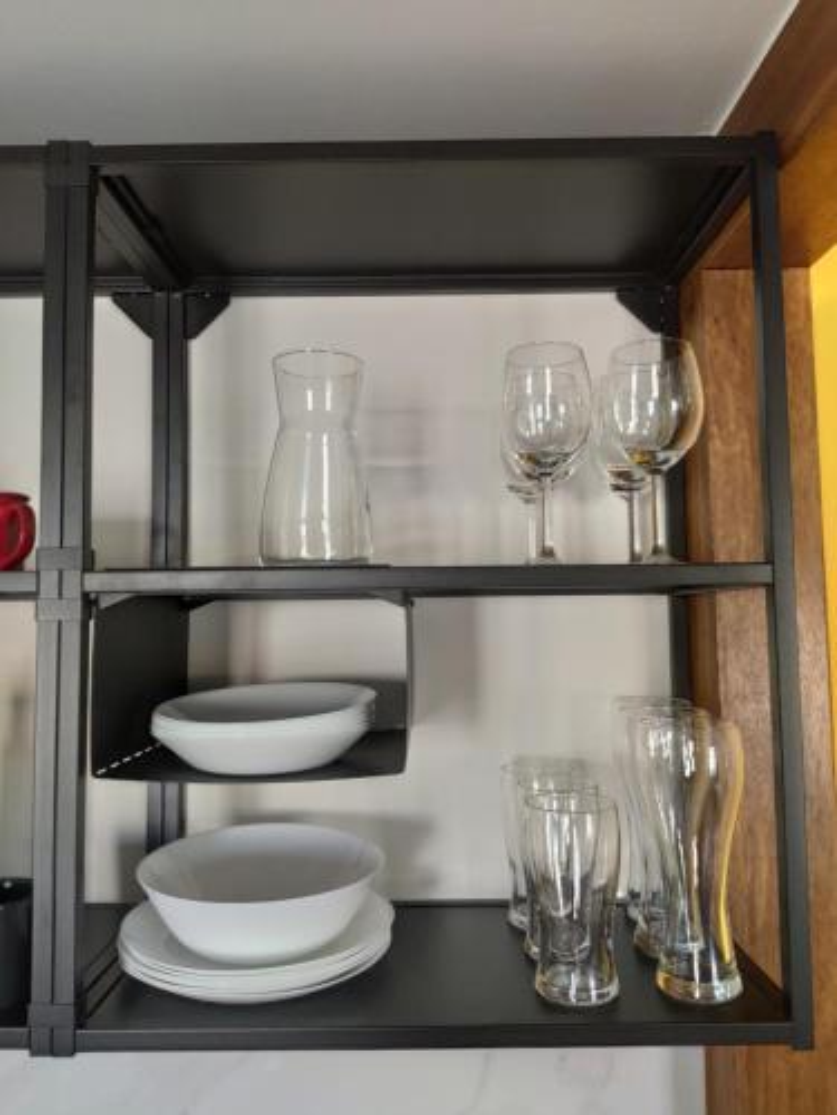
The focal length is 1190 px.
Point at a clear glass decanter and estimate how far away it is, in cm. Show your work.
Location: (315, 462)
Endpoints: (315, 560), (318, 348)
Apparent span = √((318 - 315)² + (560 - 348)²) = 212 px
Physical span ≈ 18.5 cm
Distance from the camera = focal length · physical span / apparent span = 1190 · 18.5 / 212 = 103.8 cm
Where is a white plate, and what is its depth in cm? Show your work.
Location: (195, 966)
Endpoints: (126, 953), (387, 939)
Apparent span = √((387 - 126)² + (953 - 939)²) = 261 px
Physical span ≈ 22.1 cm
Distance from the camera = focal length · physical span / apparent span = 1190 · 22.1 / 261 = 100.8 cm
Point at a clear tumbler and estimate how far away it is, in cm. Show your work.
Location: (574, 895)
Endpoints: (570, 790), (579, 1004)
Apparent span = √((579 - 570)² + (1004 - 790)²) = 214 px
Physical span ≈ 17.5 cm
Distance from the camera = focal length · physical span / apparent span = 1190 · 17.5 / 214 = 97.3 cm
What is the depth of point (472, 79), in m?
1.040
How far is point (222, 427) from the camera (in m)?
1.239
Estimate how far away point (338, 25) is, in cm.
97.2
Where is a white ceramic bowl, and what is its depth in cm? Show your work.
Location: (260, 888)
Endpoints: (150, 897), (373, 877)
Apparent span = √((373 - 150)² + (897 - 877)²) = 224 px
Physical span ≈ 20.4 cm
Distance from the camera = focal length · physical span / apparent span = 1190 · 20.4 / 224 = 108.4 cm
